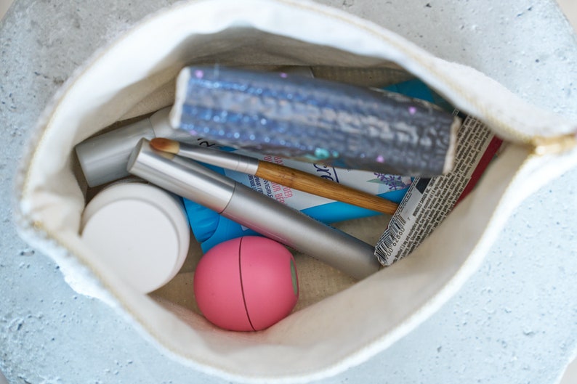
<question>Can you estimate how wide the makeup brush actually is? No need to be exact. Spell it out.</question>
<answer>seven millimetres</answer>
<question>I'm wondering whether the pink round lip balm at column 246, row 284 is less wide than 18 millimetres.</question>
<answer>no</answer>
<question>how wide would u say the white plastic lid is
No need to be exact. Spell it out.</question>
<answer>forty-three millimetres</answer>
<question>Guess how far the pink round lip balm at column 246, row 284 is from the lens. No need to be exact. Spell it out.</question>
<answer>three hundred sixteen millimetres</answer>
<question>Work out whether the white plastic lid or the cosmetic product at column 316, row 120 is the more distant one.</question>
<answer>the white plastic lid</answer>
